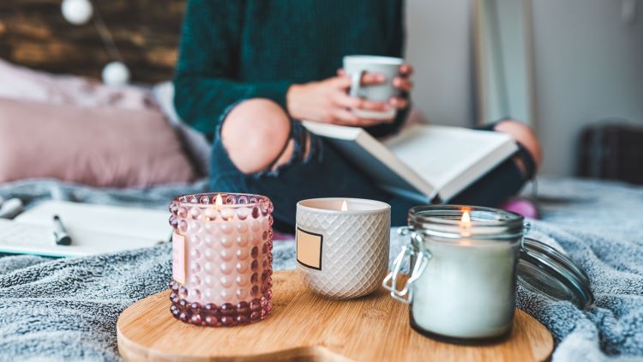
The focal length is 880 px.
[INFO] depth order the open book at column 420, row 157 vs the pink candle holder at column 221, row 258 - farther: The open book.
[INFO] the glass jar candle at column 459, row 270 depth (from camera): 0.646 metres.
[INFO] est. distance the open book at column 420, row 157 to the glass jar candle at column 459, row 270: 0.641 metres.
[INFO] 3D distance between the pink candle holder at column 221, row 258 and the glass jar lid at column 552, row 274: 0.273 metres.
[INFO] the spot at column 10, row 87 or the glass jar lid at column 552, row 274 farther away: The spot at column 10, row 87.
